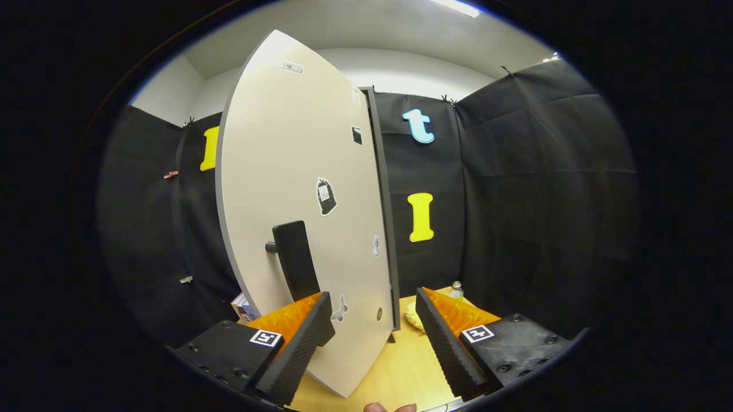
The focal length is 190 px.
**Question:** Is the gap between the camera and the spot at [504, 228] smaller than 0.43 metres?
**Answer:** No.

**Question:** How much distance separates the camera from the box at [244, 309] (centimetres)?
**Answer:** 44.5 centimetres.

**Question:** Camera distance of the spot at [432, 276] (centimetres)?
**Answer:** 110.8 centimetres.

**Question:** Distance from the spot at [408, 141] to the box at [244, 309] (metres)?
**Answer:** 1.204 metres.

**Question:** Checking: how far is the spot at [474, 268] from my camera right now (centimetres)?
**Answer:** 105.2 centimetres.

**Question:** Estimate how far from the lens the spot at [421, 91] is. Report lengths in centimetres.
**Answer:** 102.2 centimetres.

